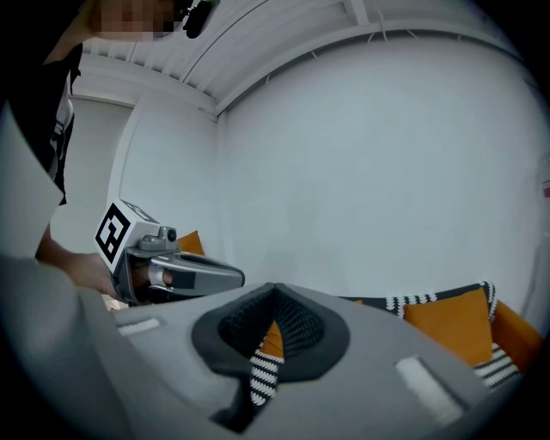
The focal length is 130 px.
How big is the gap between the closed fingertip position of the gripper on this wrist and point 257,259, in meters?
1.020

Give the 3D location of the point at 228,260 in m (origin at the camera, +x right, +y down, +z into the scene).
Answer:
(-0.491, 0.437, 1.236)

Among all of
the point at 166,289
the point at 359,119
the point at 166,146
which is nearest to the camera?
the point at 166,289

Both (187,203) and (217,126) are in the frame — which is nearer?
(187,203)

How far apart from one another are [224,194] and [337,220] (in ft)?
3.588

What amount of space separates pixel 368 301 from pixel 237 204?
4.098ft

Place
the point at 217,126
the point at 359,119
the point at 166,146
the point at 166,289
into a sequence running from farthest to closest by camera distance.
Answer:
the point at 217,126 > the point at 166,146 > the point at 359,119 > the point at 166,289

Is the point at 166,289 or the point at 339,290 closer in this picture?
the point at 166,289

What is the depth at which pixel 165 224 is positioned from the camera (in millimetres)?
891

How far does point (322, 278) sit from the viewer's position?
2.556 ft

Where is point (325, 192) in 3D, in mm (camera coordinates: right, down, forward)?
(309, -158, 793)

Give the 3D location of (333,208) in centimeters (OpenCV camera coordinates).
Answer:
(35.2, -5.7, 76.3)

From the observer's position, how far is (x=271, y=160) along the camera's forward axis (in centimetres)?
101.5

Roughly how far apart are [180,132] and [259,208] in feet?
3.886

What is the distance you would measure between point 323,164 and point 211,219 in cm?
113.2

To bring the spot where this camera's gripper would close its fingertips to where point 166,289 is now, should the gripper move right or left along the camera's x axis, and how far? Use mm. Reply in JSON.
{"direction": "left", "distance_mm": 102}

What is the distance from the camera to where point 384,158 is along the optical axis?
59.4cm

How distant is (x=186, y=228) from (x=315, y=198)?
3.628 feet

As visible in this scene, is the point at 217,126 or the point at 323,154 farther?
the point at 217,126

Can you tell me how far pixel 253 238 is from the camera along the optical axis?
108.5cm

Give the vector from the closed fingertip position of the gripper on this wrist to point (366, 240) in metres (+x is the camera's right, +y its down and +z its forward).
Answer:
(0.520, 0.076, 0.547)

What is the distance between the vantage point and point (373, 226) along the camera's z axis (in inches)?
25.03

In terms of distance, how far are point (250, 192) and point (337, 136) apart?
2.639 ft

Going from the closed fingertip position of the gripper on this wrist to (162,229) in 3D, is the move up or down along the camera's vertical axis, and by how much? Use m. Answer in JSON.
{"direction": "up", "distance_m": 0.037}

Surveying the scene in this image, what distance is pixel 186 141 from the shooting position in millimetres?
1085

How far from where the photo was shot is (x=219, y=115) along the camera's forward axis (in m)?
1.408

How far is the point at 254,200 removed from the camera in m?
1.091
